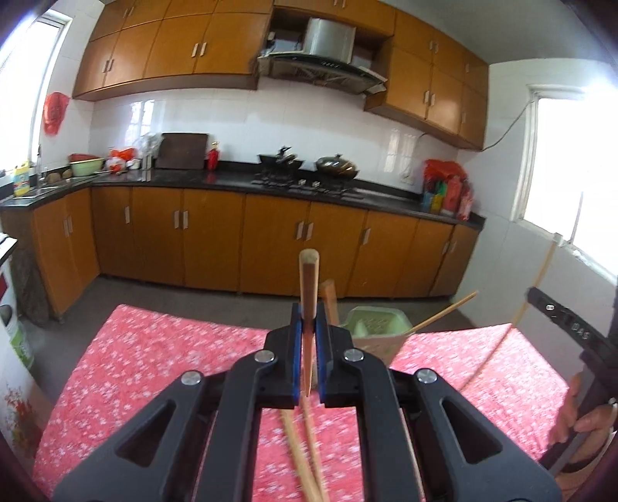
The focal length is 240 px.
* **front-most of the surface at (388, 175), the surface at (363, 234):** surface at (363, 234)
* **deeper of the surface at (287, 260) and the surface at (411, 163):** surface at (411, 163)
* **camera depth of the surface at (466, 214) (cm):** 170
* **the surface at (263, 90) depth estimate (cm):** 154
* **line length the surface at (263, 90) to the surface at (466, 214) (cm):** 197
